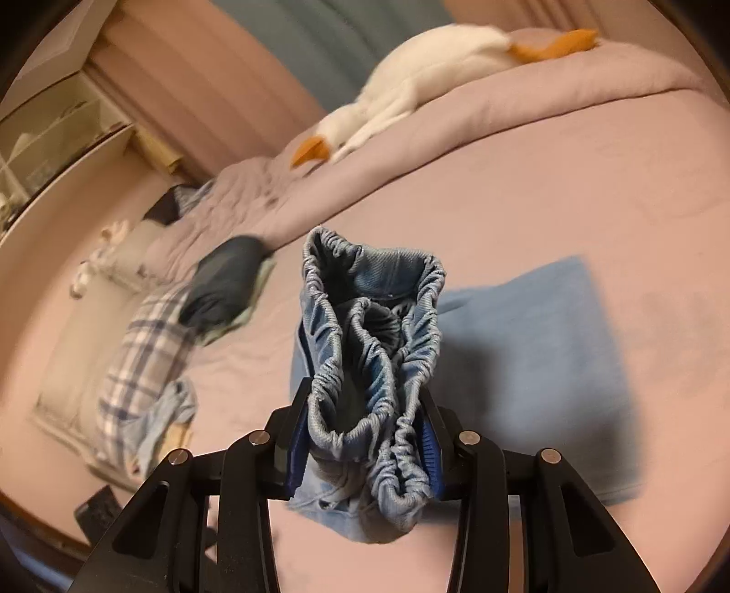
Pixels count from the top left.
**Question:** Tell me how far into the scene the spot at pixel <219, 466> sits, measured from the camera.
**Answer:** ~0.066 m.

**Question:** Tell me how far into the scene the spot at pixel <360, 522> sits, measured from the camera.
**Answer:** ~0.089 m.

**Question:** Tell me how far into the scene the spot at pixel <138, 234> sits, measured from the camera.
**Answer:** ~0.890 m.

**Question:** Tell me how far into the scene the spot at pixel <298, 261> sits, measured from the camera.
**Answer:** ~0.509 m.

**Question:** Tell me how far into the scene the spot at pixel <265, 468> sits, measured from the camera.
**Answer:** ~0.068 m.

